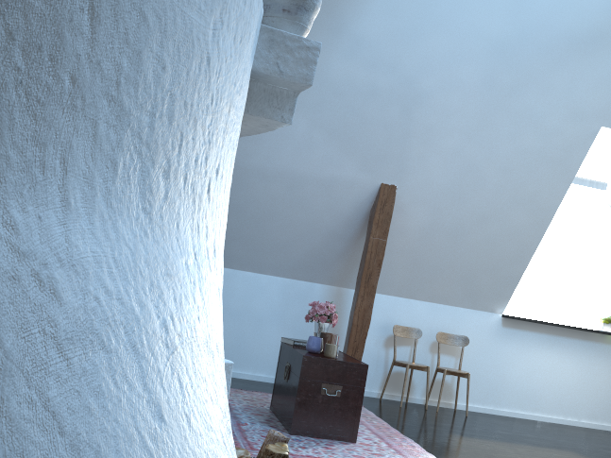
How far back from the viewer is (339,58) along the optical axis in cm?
631

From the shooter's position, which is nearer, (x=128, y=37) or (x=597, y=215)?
(x=128, y=37)

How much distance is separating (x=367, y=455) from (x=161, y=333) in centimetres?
370

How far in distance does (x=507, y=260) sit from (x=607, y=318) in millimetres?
1406

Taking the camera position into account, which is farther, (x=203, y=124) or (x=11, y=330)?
(x=203, y=124)

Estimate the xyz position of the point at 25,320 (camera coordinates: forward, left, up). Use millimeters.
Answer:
(1123, 369, -121)

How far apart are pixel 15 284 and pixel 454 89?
5.70 meters

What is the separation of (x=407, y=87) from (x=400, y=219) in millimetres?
1292

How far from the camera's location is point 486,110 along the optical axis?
662 centimetres

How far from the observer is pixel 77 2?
129 cm

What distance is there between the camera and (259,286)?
7604 millimetres

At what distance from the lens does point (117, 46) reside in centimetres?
138

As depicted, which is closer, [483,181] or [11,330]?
[11,330]

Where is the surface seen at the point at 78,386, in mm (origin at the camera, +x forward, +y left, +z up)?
(1148, 306, -213)

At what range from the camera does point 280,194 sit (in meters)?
7.07

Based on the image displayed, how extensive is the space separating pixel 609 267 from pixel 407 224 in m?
18.6

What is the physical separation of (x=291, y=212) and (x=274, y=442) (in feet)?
14.6

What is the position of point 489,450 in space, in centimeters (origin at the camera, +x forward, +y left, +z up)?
(576, -127, -153)

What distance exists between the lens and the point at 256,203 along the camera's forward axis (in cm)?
713

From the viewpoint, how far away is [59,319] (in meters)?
1.17

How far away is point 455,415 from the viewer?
24.2 ft

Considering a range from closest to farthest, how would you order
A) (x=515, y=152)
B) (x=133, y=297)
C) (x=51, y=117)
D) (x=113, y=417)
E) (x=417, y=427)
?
(x=113, y=417) < (x=51, y=117) < (x=133, y=297) < (x=417, y=427) < (x=515, y=152)

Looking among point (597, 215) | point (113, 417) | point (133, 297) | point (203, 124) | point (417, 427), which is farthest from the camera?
point (597, 215)
